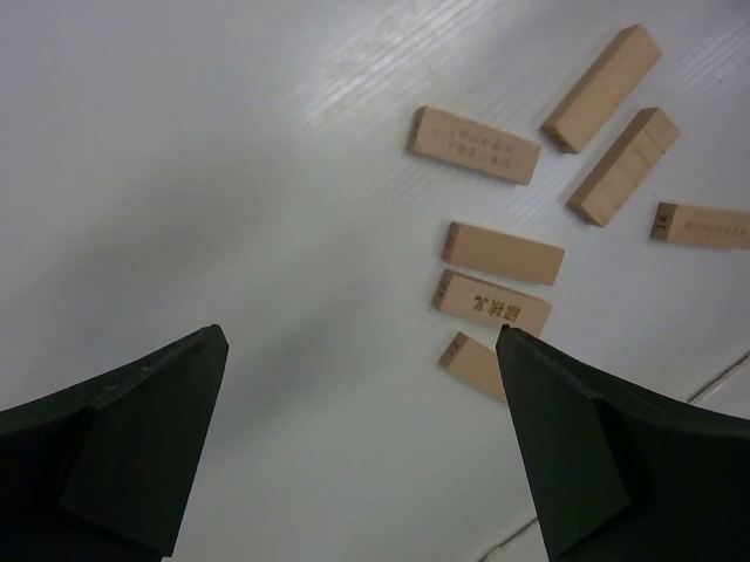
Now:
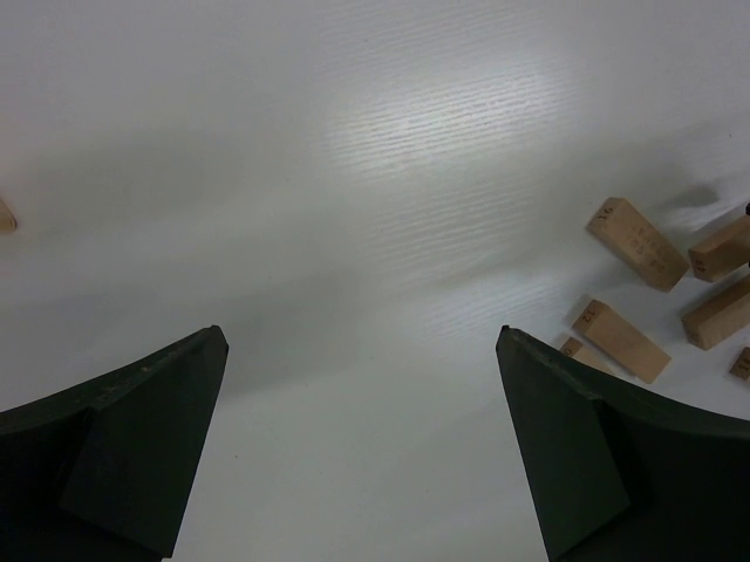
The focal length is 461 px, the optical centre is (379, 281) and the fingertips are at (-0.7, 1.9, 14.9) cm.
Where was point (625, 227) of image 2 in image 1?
[441, 137]
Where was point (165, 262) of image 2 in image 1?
out of view
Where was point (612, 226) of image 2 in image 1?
[424, 141]
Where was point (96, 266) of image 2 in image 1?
out of view
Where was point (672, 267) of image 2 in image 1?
[519, 157]
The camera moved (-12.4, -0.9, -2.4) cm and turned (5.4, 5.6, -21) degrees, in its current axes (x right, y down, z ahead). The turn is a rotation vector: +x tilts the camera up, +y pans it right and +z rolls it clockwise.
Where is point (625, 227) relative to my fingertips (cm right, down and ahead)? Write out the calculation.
Same point in image 1: (441, 137)
Lens distortion: small
Corrected for the turn = (441, 137) rotated by (-5.4, -5.6, 21) degrees = (434, 206)
Disparity in x = 434 - 625 = -191 px
Pixels from centre = 434 - 379 = 55 px
Depth = (focal length × move right - pixels from centre × move ahead) / disparity = (461 × (-12.4) - 55 × (-2.4)) / (-191) = (-5716.4 - (-132)) / (-191) = -5584.4 / (-191) = 29.2 cm
Right of the camera ≈ 15.7 cm
Down from the camera ≈ -3.5 cm
From the fingertips = (right, down, depth) - fingertips = (15.7, -3.5, 29.2) - (-0.7, 1.9, 14.9) = (16.4, -5.4, 14.3) cm
If I closed now, would that point be between the fingertips? no
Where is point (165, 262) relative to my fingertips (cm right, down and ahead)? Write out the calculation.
Same point in image 1: out of view, so can't triangulate
Depth by eye ≈ 25.2 cm
Right of the camera = (x - centre x) × depth / focal length = (165 - 379) × 25.2 / 461 = -11.7 cm
Down from the camera = (y - centre y) × depth / focal length = (262 - 281) × 25.2 / 461 = -1.0 cm
From the fingertips = (right, down, depth) - fingertips = (-11.7, -1.0, 25.2) - (-0.7, 1.9, 14.9) = (-11.0, -2.9, 10.3) cm
If I closed now, would that point be between the fingertips? no
